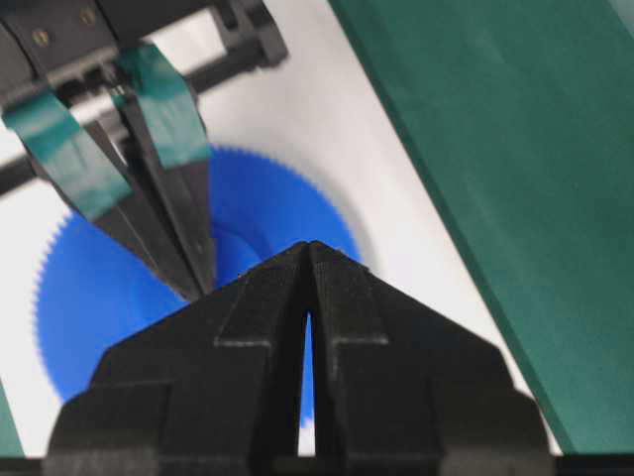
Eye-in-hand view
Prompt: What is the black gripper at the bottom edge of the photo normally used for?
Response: It is normally used for grasping and holding objects.

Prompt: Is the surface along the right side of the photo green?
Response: Yes, the surface along the right side is green.

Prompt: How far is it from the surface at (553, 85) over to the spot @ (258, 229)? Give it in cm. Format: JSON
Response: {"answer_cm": 17.6}

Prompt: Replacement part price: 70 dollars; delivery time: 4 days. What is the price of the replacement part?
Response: The replacement part costs 70 dollars.

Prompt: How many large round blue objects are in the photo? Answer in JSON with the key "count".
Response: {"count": 1}

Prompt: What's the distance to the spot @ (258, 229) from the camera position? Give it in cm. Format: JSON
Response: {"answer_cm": 31.3}

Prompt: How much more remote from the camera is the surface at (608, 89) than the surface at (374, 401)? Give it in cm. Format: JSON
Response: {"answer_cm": 26.7}

